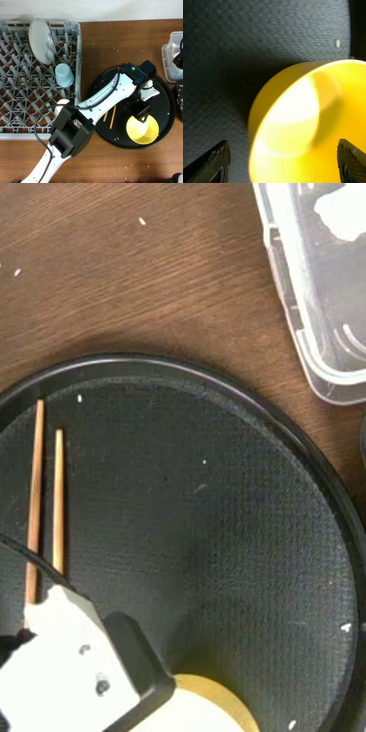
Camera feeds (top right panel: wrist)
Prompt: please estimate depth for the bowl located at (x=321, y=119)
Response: 18 cm

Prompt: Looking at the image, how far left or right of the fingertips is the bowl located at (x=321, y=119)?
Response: right by 4 cm

